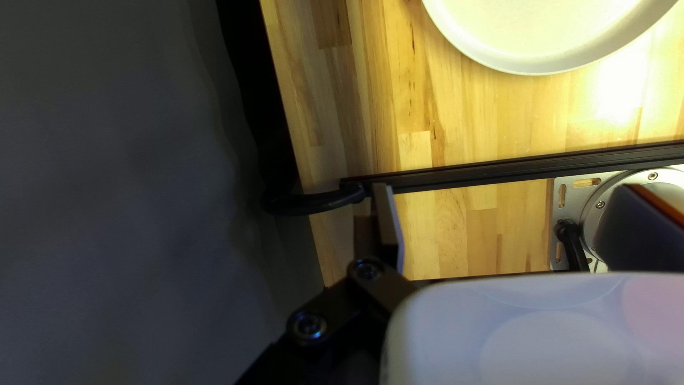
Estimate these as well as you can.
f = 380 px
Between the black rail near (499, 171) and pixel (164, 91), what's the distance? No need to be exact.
The vector from the black rail near (499, 171) to pixel (164, 91) has a length of 366 mm.
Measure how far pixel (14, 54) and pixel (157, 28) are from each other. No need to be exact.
In the real scene, pixel (14, 54) and pixel (157, 28) are separated by 158 mm, point to point.
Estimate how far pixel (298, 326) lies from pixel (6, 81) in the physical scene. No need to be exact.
Pixel (298, 326) lies at a distance from pixel (6, 81) of about 277 mm.
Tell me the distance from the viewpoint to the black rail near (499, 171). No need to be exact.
The distance between the camera and the black rail near (499, 171) comes out to 423 mm.
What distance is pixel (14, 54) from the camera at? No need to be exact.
In this image, the depth of pixel (14, 54) is roughly 250 mm.
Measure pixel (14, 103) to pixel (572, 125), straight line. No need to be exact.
The direct distance between pixel (14, 103) and pixel (572, 125) works out to 480 mm.
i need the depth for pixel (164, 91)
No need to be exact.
Relative to the camera, pixel (164, 91) sits at a depth of 386 mm.
